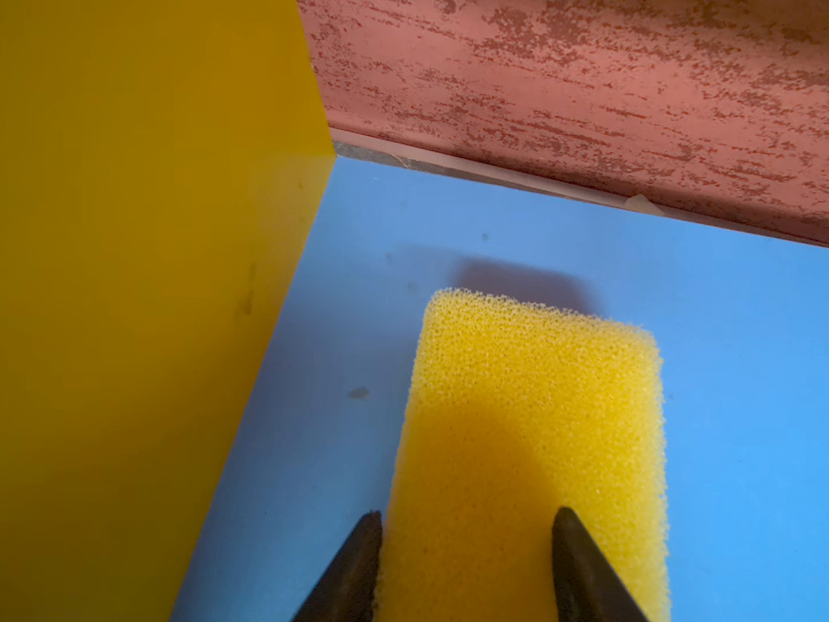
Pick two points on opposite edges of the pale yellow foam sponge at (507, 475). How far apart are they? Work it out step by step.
True span ≈ 6.9 cm
Edges: (395, 475), (663, 475)
Span in pixels = 663 - 395 = 268 px
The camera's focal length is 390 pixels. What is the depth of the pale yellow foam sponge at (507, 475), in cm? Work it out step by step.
Distance from the camera = focal length · true span / span in pixels = 390 · 6.9 / 268 = 10.0 cm
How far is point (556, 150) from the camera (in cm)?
35.7
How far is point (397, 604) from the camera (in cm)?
8.2
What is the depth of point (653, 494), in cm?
9.9
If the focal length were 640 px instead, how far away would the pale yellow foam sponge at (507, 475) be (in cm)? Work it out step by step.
Distance from the camera = focal length · true span / span in pixels = 640 · 6.9 / 268 = 16.5 cm
